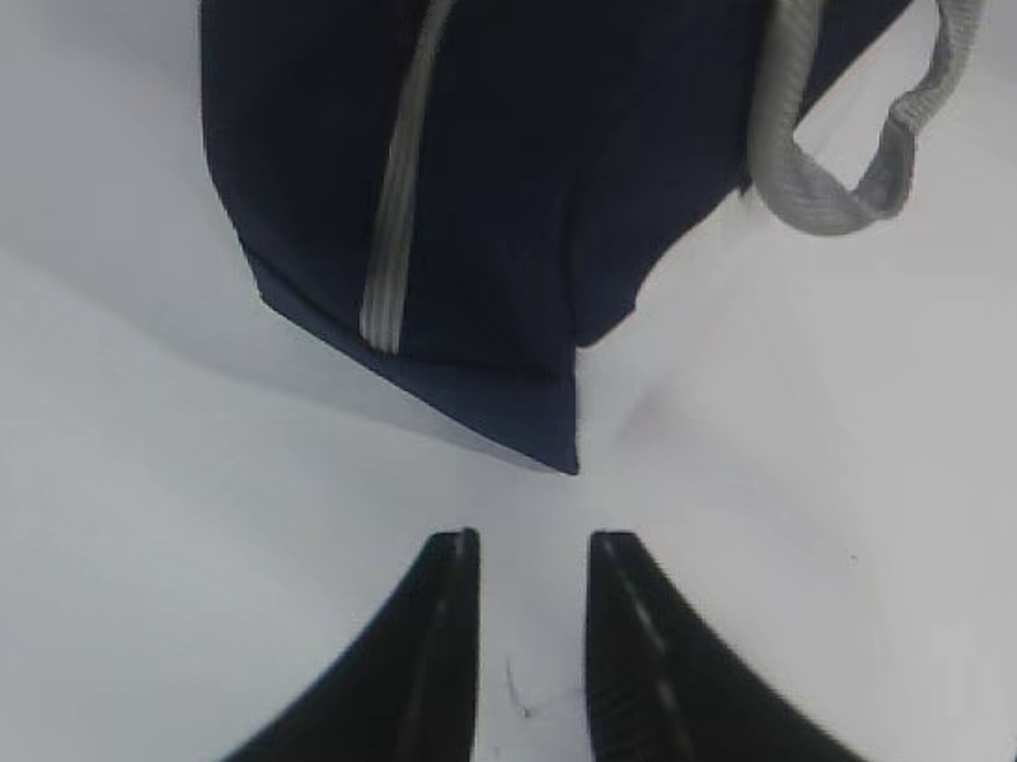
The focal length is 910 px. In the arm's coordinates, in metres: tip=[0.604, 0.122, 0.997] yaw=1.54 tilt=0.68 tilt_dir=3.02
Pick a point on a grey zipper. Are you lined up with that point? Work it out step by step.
Grey zipper: pixel (380, 315)
Where the gripper would land if it went straight down: (481, 641)
Gap right in the picture ≈ -0.036 m
Gap up in the picture ≈ 0.097 m
Picture right, in the arm's axes = (cos(yaw), sin(yaw)) = (cos(1.54), sin(1.54)) = (0.031, 1.000)
Picture up, in the arm's axes = (-sin(yaw), cos(yaw)) = (-1.000, 0.031)
Move = gap right × picture right + gap up × picture up = -0.036 × (0.031, 1.000) + 0.097 × (-1.000, 0.031) = (-0.098, -0.033) m
New position = tip + move = (0.604, 0.122) + (-0.098, -0.033) = (0.506, 0.089) m
Length of the move = √((-0.098)² + (-0.033)²) = 0.103 m
Lined up (within 0.02 m)? 0.103 ≥ 0.02, so no
